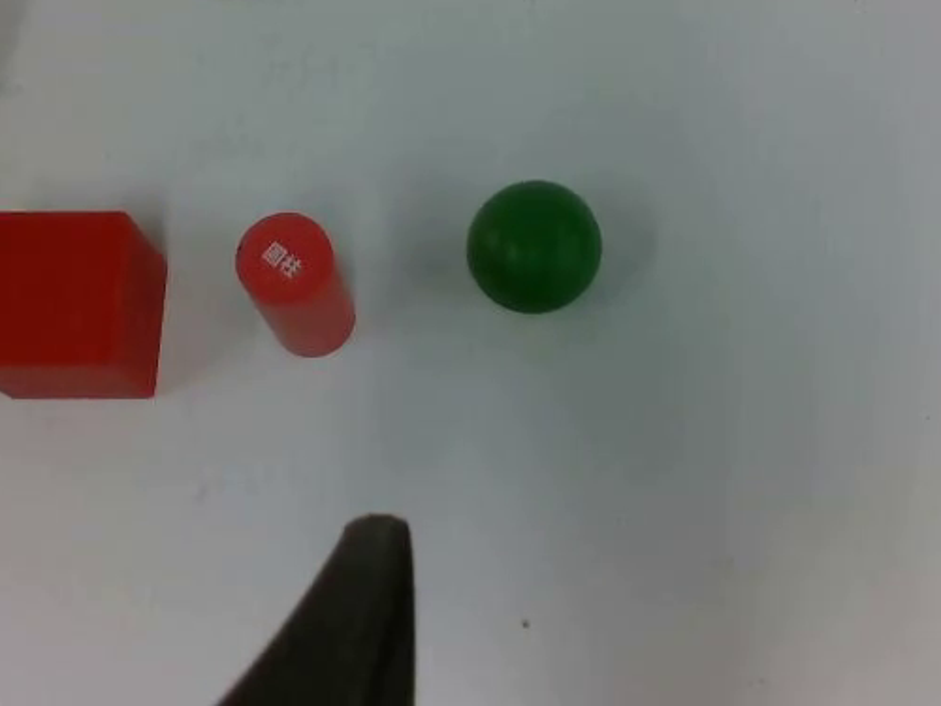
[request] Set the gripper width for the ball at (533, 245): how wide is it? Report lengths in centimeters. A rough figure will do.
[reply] 4
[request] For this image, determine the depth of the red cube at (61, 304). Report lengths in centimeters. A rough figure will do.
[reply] 35
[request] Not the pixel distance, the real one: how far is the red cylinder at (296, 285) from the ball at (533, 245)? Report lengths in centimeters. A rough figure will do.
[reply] 8
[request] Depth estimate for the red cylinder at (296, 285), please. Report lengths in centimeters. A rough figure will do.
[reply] 34
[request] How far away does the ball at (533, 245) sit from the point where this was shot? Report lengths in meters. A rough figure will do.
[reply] 0.36
